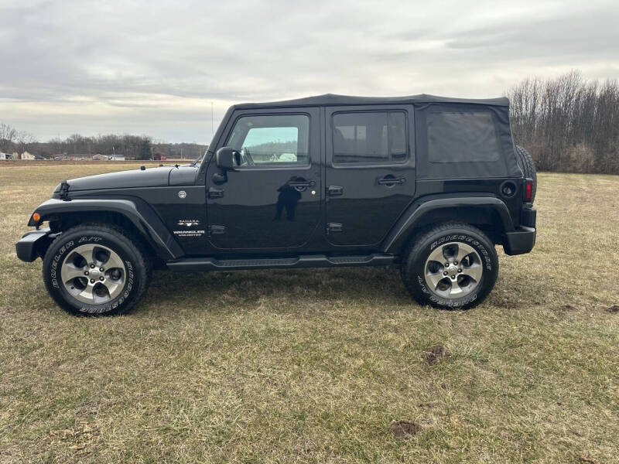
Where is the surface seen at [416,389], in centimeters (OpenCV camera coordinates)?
(68, 99, 256)

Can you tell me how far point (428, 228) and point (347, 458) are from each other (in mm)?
2432

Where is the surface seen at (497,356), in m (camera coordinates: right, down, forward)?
(1.38, 0.91, 2.98)

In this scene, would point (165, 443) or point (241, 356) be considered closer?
point (165, 443)

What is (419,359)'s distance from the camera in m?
2.91

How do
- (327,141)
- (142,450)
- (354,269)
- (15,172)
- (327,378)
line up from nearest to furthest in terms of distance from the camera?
(142,450) < (327,378) < (327,141) < (354,269) < (15,172)

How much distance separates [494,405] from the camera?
2408 mm

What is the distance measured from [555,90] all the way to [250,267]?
184 ft

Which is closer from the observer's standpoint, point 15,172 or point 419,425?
point 419,425

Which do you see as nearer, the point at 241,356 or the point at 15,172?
the point at 241,356

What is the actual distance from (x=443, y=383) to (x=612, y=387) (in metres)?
1.06

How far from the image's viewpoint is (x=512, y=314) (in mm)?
3729

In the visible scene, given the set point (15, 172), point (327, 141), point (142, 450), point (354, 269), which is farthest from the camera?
point (15, 172)

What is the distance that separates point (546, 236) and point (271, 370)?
6152 mm

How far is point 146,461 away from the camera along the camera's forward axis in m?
2.01

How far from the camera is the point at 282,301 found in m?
4.07

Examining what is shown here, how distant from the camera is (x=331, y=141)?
375 centimetres

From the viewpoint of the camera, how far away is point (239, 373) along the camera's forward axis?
276 cm

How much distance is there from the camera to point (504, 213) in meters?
3.73

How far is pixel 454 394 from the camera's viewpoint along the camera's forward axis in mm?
2518

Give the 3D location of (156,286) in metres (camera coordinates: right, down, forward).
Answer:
(-1.70, 0.61, 4.51)

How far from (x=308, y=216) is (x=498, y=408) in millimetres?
2146

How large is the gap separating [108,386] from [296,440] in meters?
1.32
